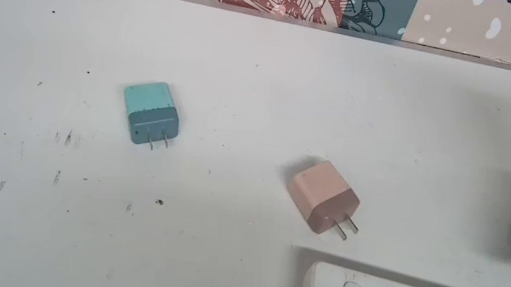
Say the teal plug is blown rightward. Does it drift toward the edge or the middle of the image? the middle
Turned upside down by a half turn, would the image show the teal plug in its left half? no
